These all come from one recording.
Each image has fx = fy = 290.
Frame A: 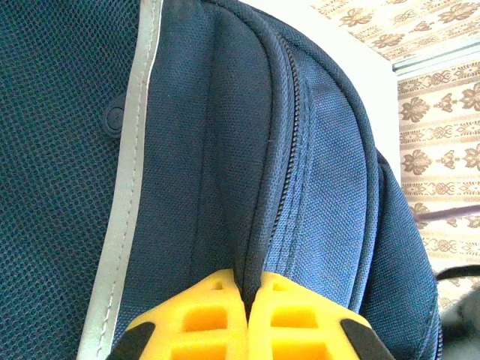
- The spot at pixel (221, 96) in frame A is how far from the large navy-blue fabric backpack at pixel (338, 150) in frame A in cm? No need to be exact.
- 5 cm
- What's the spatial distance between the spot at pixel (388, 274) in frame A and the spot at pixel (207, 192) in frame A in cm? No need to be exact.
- 8 cm
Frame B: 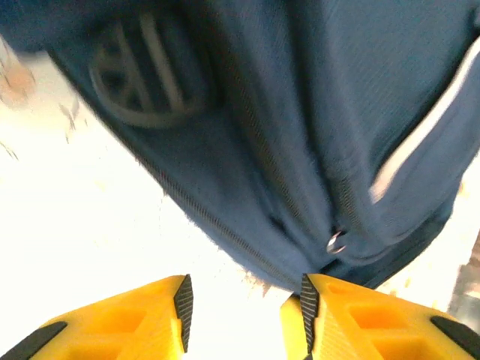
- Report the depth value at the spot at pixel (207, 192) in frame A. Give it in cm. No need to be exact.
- 11 cm
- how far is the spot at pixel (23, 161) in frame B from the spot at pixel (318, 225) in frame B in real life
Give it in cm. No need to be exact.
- 14 cm
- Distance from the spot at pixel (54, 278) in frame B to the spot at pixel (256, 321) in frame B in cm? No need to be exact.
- 16 cm
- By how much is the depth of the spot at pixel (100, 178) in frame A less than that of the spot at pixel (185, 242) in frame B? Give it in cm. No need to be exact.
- 8 cm
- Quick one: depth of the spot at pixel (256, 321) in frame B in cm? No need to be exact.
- 25 cm
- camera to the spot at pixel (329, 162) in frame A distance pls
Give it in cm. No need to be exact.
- 11 cm
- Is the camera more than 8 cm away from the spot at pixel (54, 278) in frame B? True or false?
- true
